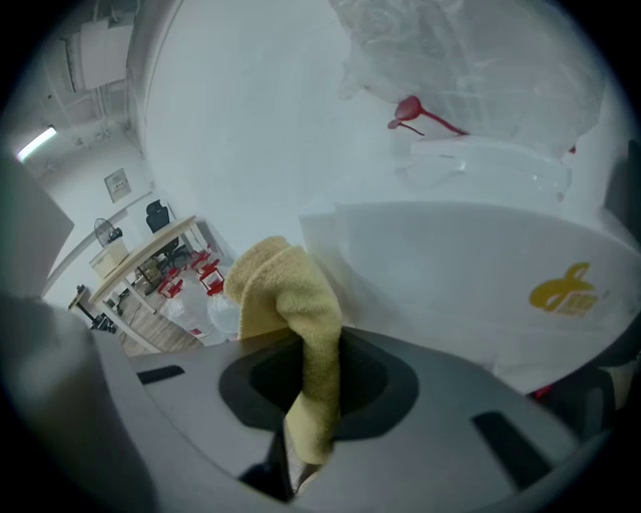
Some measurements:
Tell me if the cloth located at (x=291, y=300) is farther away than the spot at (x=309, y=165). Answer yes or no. no
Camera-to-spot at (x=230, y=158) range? ~46.3cm
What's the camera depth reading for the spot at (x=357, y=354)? ~7.3cm
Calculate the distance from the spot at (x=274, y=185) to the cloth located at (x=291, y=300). ~43.2cm
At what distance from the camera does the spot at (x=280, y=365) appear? ~6.9cm
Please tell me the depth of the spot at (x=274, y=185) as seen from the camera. ~42.9cm
